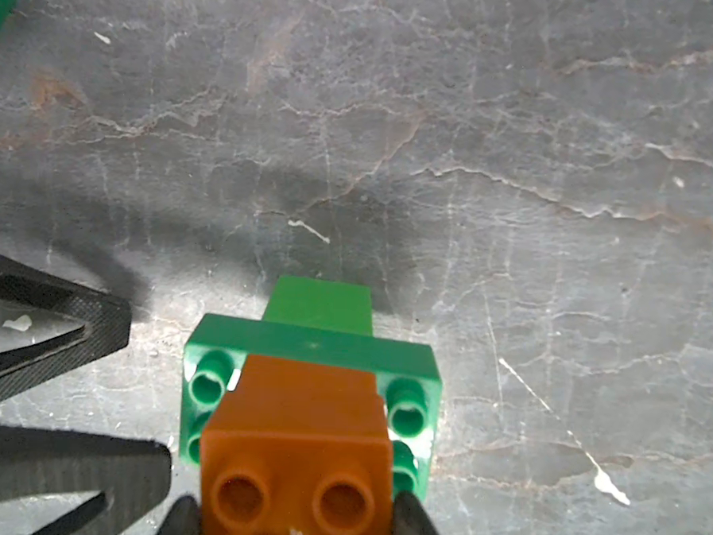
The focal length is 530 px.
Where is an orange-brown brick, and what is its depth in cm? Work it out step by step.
Pixel: (296, 452)
Endpoints: (202, 495), (390, 502)
Span in the image = √((390 − 202)² + (502 − 495)²) = 188 px
Actual span ≈ 3.0 cm
Distance = focal length × actual span ÷ span in the image = 530 × 3.0 ÷ 188 = 8.5 cm
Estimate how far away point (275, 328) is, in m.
0.14
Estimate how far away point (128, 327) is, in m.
0.19
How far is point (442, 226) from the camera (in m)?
0.18
